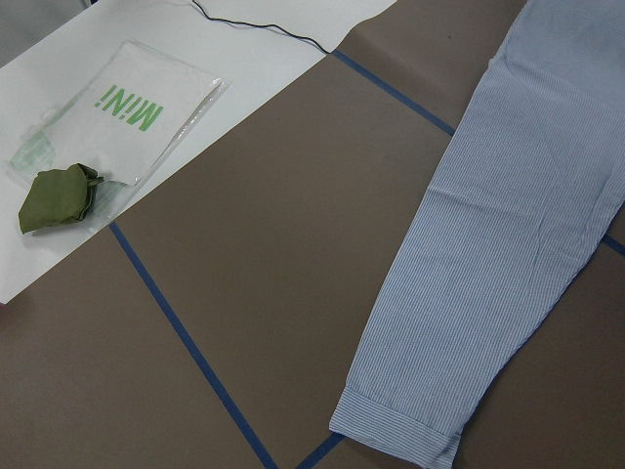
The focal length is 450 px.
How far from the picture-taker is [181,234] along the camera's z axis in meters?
0.58

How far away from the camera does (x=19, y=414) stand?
20.34 inches

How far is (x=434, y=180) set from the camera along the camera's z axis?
0.54 meters

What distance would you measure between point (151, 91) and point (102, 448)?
25.41 inches

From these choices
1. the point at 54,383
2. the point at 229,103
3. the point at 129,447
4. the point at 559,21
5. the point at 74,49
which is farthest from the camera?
the point at 74,49

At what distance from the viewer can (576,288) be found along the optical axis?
45.1 cm

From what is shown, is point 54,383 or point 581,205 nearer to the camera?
point 581,205

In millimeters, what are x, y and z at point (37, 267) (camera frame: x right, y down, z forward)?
(-444, 49, 731)

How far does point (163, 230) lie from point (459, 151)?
1.263ft

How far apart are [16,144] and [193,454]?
74.6cm

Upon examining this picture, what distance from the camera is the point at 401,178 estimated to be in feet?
1.80

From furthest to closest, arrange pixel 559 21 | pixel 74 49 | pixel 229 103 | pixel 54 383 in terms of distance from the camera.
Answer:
pixel 74 49 → pixel 229 103 → pixel 559 21 → pixel 54 383

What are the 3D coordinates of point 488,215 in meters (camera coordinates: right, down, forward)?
(0.195, -0.024, 0.504)

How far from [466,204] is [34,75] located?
95.4 centimetres

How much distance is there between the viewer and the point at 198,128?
80.4cm

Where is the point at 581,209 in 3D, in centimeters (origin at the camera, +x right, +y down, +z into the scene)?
(28.7, -3.0, 48.5)

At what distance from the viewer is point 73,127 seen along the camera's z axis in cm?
87.3

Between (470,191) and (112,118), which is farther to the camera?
(112,118)

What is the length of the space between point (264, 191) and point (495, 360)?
0.33 metres

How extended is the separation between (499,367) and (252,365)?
9.76 inches

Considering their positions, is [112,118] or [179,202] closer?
[179,202]

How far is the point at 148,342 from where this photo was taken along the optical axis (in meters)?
0.52

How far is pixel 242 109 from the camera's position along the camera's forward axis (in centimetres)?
80.3
